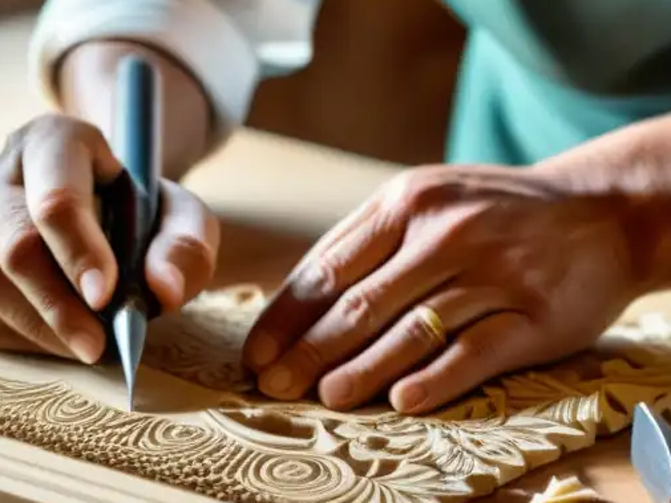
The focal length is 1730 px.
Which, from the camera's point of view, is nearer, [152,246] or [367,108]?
[152,246]

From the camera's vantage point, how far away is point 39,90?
5.14ft

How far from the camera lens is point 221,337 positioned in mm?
1113

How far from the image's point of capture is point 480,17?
1623 millimetres

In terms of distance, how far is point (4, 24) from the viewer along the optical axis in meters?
2.04

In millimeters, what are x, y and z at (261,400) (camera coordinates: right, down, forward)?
(-44, 89, 1026)

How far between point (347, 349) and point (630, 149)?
10.0 inches

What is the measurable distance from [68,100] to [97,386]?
455 mm

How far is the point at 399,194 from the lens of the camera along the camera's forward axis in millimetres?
1124

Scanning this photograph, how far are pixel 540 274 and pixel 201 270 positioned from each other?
21cm

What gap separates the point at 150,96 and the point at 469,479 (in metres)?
0.47

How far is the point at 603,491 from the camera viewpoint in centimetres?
93

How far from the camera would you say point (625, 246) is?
1122 millimetres

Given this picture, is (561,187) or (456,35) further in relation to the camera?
(456,35)

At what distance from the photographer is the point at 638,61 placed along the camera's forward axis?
1532 millimetres

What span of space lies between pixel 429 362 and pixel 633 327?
19cm

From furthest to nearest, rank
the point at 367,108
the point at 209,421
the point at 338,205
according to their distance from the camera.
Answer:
the point at 367,108 → the point at 338,205 → the point at 209,421

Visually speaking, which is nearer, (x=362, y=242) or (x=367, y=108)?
(x=362, y=242)

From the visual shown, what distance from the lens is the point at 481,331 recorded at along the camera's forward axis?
3.46ft

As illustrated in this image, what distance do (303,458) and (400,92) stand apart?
149 cm

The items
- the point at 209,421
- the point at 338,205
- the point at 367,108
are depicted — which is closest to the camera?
the point at 209,421

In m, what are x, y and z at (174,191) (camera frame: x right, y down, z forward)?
(-0.11, -0.04, 1.18)

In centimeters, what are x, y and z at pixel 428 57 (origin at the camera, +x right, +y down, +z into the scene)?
(13, -27, 239)
